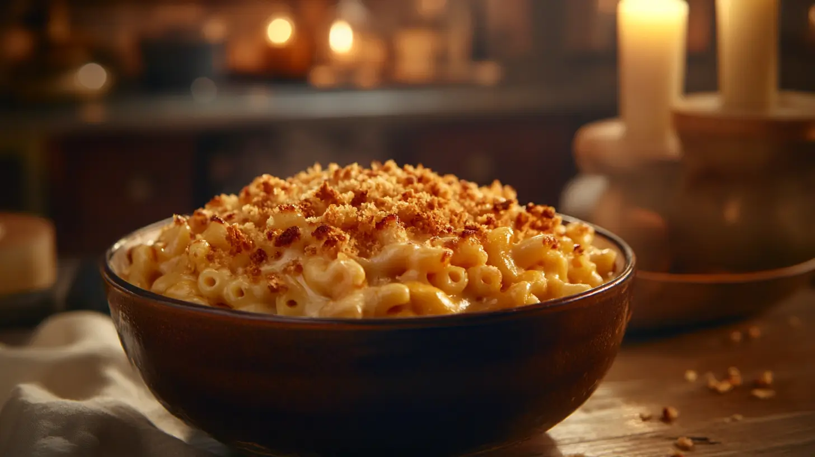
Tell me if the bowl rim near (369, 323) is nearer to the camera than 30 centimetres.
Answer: No.
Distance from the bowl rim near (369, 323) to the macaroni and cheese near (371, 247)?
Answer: Approx. 5.8 centimetres.
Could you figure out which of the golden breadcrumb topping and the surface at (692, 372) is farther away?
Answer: The surface at (692, 372).
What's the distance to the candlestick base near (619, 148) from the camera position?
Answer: Approx. 63.0 centimetres.
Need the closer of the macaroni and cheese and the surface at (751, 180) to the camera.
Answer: The macaroni and cheese.
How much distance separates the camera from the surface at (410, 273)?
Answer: Approx. 44.2 centimetres.
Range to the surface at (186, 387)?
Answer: Approx. 43.1 centimetres.
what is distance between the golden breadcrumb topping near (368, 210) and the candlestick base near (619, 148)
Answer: Approx. 20.4 centimetres.
